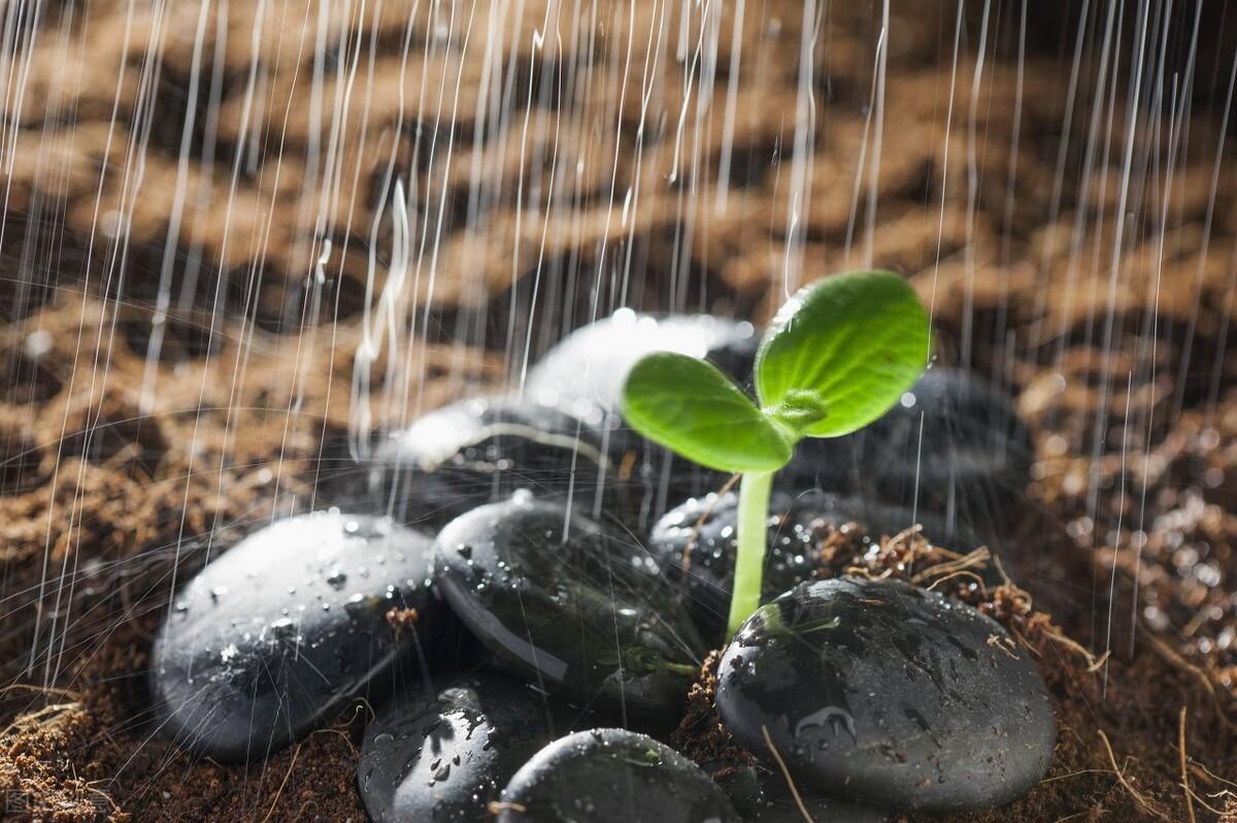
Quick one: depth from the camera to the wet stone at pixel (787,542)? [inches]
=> 12
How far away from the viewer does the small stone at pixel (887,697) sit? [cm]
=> 25
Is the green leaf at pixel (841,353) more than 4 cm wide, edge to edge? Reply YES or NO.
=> NO
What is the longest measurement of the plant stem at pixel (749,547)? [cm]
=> 3
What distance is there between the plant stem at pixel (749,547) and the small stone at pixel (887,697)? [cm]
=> 4
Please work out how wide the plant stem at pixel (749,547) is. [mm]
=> 4
